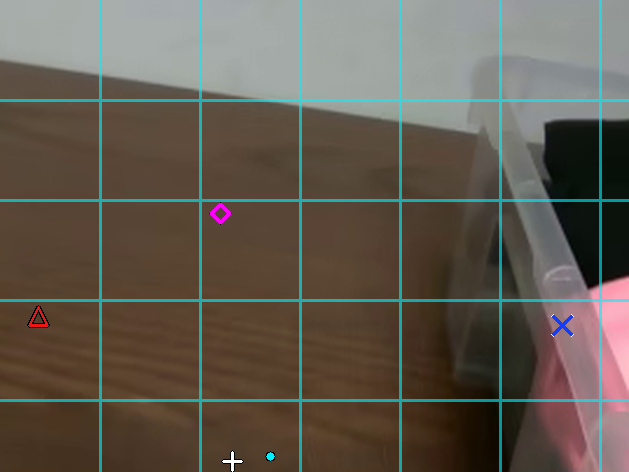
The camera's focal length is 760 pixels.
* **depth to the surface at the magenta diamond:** 46.6 centimetres
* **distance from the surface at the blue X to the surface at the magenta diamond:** 30.2 centimetres
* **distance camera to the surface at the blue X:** 19.0 centimetres
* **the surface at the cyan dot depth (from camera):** 31.5 centimetres
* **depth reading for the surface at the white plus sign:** 31.0 centimetres
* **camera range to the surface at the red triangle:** 36.3 centimetres
